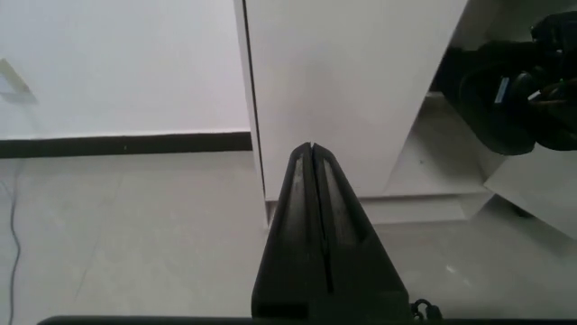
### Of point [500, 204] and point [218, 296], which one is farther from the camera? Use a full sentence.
Comparing point [218, 296] with point [500, 204], the object at greater depth is point [500, 204].

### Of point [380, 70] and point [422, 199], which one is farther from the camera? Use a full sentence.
Comparing point [422, 199] with point [380, 70], the object at greater depth is point [422, 199].

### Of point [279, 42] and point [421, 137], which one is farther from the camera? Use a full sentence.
Comparing point [421, 137] with point [279, 42], the object at greater depth is point [421, 137].

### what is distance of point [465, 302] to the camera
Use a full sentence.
Relative to the camera, point [465, 302] sits at a depth of 56.6 cm.

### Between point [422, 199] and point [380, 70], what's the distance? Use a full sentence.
Point [422, 199] and point [380, 70] sit about 42.2 cm from each other.

